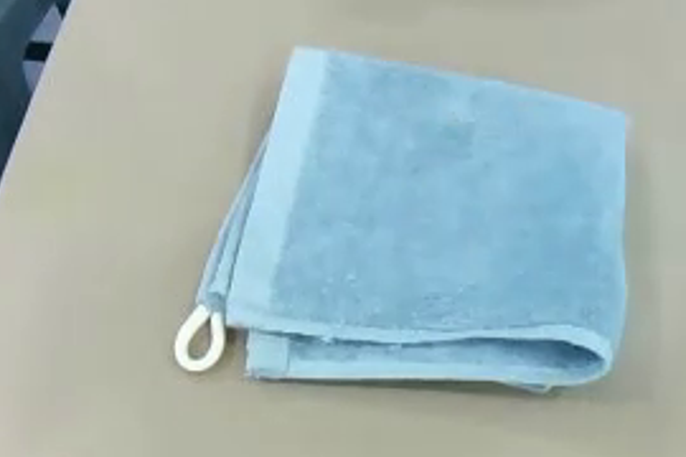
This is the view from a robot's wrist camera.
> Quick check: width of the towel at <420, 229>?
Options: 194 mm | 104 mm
194 mm
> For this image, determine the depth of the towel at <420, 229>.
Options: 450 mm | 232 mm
450 mm
